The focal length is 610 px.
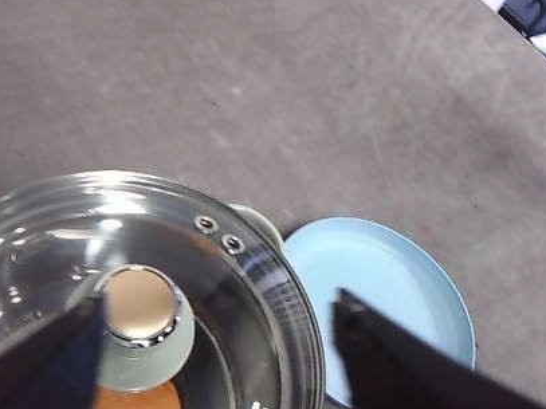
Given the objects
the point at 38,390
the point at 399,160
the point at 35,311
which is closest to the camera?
the point at 38,390

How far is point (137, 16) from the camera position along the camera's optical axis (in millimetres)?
731

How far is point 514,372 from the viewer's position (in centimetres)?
60.7

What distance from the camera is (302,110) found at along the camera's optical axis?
72.9 centimetres

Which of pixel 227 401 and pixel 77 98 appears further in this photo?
pixel 77 98

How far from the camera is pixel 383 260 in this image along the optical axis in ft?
2.050

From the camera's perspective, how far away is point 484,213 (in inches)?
28.50

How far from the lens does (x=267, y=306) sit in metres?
0.403

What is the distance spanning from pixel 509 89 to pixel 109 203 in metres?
0.685

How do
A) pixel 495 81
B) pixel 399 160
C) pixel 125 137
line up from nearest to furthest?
pixel 125 137
pixel 399 160
pixel 495 81

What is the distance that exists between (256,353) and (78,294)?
12.6 centimetres

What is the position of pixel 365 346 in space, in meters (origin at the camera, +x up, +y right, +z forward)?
(-0.026, 0.017, 0.113)

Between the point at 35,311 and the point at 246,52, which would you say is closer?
the point at 35,311

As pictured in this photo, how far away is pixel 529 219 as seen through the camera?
744 millimetres

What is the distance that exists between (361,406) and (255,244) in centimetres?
29.6

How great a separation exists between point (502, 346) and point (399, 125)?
28.8cm

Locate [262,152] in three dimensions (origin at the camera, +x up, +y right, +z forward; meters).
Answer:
(0.057, -0.012, 0.665)

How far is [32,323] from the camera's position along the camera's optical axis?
0.388 meters

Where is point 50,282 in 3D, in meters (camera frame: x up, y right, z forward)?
(-0.051, -0.146, 0.392)

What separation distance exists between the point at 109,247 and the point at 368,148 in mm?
403

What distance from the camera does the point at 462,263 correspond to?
2.189ft

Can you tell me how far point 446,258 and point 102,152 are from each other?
0.373m

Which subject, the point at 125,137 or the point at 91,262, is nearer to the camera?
the point at 91,262
